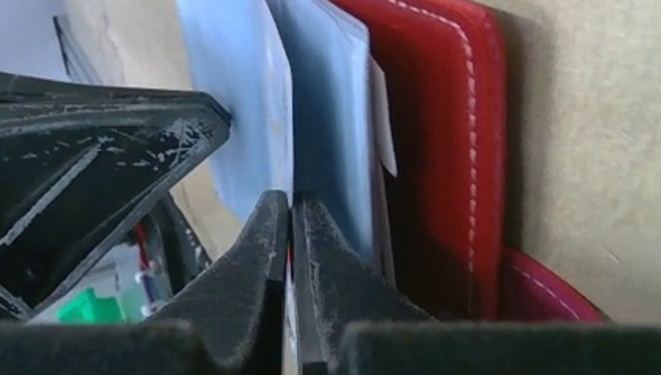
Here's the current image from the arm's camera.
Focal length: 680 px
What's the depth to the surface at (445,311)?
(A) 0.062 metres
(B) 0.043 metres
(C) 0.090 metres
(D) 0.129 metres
D
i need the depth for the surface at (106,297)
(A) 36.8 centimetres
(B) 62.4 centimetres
B
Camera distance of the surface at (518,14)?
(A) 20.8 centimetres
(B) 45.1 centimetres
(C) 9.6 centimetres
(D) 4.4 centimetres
C
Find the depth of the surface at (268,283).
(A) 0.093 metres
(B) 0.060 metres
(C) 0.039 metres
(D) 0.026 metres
A
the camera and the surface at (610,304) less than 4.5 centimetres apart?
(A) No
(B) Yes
A
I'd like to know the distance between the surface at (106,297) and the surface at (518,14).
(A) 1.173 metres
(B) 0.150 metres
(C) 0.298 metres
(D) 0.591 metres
D
